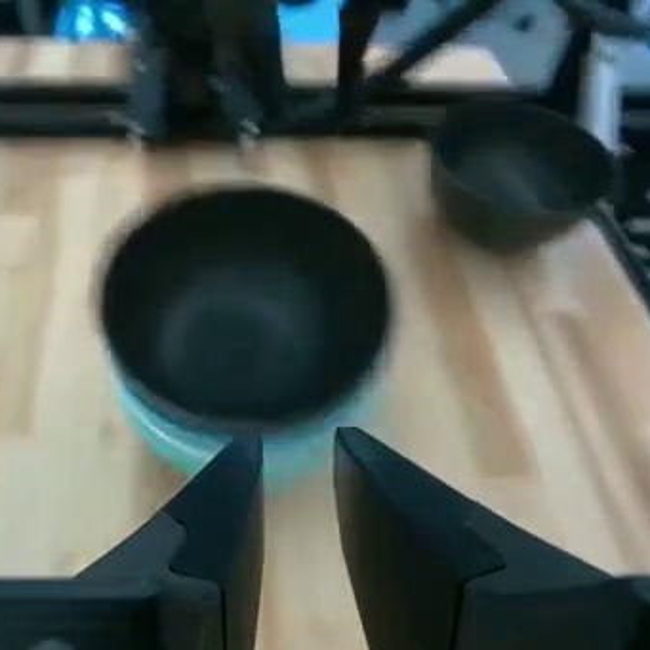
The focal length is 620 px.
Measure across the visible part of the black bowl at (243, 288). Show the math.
Actual size ≈ 14.5 cm
Edges: (101, 309), (387, 309)
Size in the image = 387 - 101 = 286 px
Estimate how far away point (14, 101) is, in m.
0.61
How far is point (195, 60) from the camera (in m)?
0.55
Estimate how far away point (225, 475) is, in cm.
8.5
